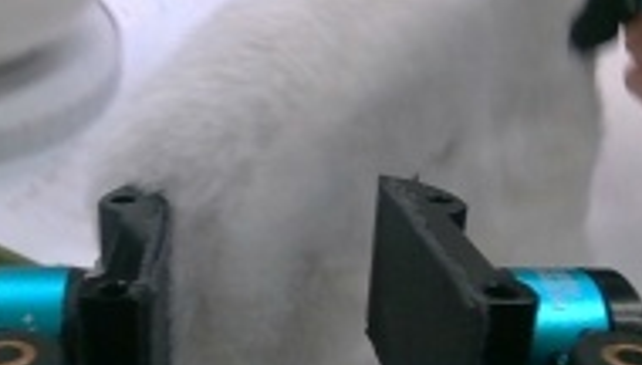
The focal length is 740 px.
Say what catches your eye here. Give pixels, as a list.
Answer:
- plush [373, 82]

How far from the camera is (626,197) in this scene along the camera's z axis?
1.136ft

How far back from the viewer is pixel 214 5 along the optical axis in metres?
0.398

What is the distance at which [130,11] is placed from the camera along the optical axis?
1.218 feet

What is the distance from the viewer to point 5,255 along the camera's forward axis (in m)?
0.210

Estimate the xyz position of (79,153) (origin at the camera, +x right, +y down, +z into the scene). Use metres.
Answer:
(-0.092, -0.011, 0.270)

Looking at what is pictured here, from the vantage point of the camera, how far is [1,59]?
0.257 m

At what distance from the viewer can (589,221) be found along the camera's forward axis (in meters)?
0.322

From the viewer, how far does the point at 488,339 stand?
0.256ft

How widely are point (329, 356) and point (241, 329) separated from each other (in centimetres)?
1.9

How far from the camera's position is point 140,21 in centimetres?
36.5

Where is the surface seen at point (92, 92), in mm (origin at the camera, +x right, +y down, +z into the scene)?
(-91, -36, 286)
